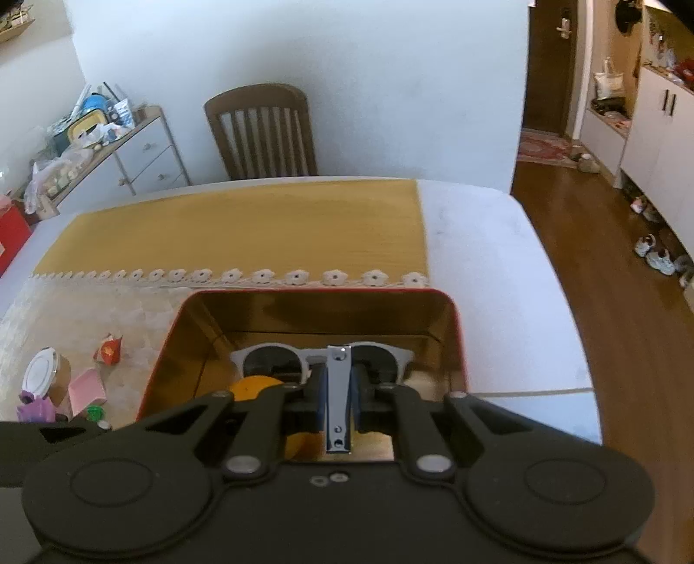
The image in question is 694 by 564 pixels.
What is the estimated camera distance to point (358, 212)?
34.5 centimetres

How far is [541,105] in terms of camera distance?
1912mm

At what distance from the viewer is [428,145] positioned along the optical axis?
983 millimetres

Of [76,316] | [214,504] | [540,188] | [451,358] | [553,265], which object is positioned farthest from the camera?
[540,188]

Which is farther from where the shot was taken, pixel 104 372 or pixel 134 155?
pixel 134 155

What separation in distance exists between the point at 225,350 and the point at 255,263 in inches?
4.14

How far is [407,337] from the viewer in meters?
0.219

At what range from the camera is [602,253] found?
1235 millimetres

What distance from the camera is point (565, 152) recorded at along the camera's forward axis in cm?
188.4

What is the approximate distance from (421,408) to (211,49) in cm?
117.0

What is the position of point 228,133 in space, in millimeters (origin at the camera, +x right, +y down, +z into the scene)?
(-408, -597, 1021)

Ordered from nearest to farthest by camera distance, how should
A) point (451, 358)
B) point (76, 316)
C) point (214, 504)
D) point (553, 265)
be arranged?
point (214, 504) → point (451, 358) → point (76, 316) → point (553, 265)

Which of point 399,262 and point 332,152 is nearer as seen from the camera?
point 399,262

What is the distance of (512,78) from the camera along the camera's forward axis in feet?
2.410

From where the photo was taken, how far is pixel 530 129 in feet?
6.918

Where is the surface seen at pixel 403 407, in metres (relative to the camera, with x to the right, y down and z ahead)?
(0.017, 0.030, 0.084)

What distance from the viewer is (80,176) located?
644 mm

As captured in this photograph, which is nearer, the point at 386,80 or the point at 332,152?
the point at 386,80

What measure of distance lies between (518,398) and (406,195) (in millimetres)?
253

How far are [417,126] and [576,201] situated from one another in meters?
1.317

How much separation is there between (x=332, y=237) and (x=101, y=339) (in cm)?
27.5

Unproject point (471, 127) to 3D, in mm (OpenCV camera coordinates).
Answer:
(437, -564, 904)

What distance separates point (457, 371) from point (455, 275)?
13.6cm
